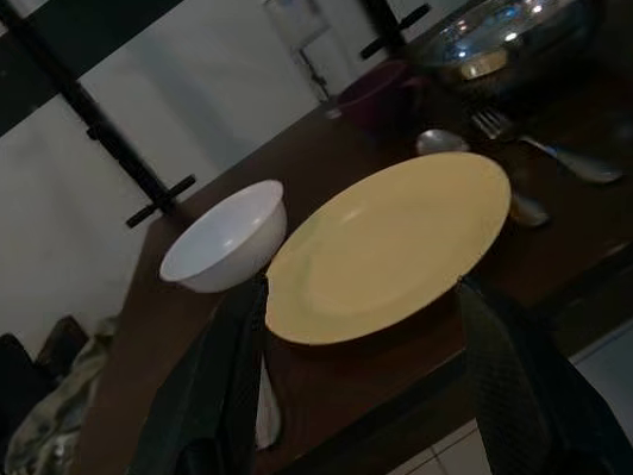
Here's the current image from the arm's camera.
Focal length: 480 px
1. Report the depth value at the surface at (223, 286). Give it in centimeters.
Looks like 46.1 centimetres.
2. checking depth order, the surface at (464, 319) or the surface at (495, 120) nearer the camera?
Going with the surface at (464, 319).
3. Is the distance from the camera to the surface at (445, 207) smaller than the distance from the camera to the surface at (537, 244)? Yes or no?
no
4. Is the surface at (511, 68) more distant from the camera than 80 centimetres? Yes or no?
no
